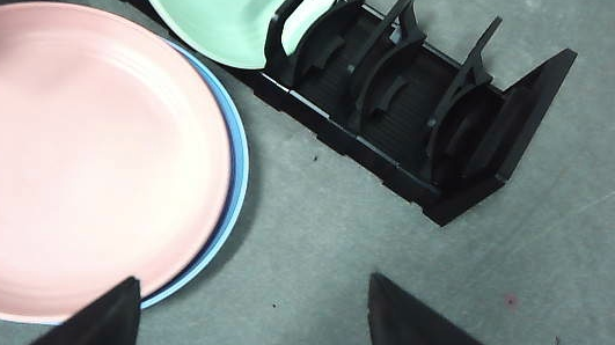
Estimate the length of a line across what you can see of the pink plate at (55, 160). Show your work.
Physical size ≈ 19.6 cm
Edge pixels: (52, 4), (52, 321)
Apparent size = 321 - 4 = 317 px
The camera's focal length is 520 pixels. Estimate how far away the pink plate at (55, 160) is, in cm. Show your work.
Distance from the camera = focal length · physical size / apparent size = 520 · 19.6 / 317 = 32.2 cm
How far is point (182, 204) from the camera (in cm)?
33.3
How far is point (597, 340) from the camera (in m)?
0.342
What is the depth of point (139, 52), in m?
0.362
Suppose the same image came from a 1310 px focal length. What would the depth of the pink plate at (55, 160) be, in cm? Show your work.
Distance from the camera = focal length · physical size / apparent size = 1310 · 19.6 / 317 = 81.0 cm
